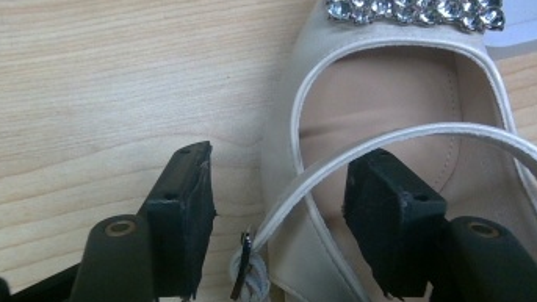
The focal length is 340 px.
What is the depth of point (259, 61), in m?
0.155
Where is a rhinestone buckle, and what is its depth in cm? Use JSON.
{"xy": [473, 13], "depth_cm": 11.4}
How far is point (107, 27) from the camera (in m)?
0.162
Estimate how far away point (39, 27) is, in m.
0.163
